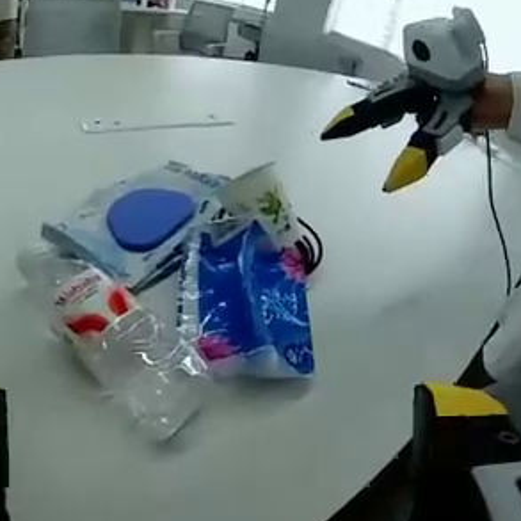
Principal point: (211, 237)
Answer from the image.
Estimate the camera-relative 3D coordinates of the blue disc. Units: centimeters. Axes: x right, y down, z forward.
[-6.6, -1.0, 37.9]

Determine the 3D coordinates of the paper cup in the camera frame, defined as x right, y down, z forward, and express them in centimeters.
[4.2, -2.9, 34.5]

Relative to the camera, what is the 3D location of the blue tissue pack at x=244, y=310? Give three values in centimeters along the axes x right, y down, z forward.
[2.4, 6.1, 27.1]

